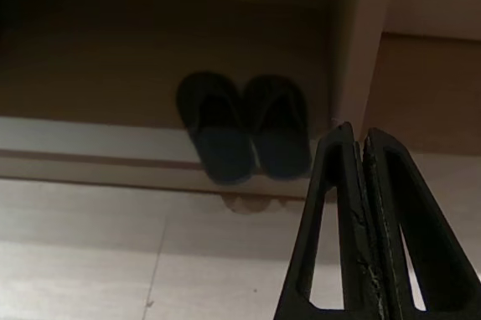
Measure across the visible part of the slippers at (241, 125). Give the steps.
Real span ≈ 20.7 cm
Edge pixels: (187, 130), (308, 119)
Span in the image = sqrt((308 - 187)^2 + (130 - 119)^2) = 121 px
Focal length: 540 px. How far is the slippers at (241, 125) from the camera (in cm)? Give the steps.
Distance = focal length * real span / span in the image = 540 * 20.7 / 121 = 92.4 cm
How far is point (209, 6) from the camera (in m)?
1.19
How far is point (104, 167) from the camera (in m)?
0.89
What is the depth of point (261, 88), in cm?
99.2
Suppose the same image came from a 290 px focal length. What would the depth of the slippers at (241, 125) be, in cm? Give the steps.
Distance = focal length * real span / span in the image = 290 * 20.7 / 121 = 49.6 cm
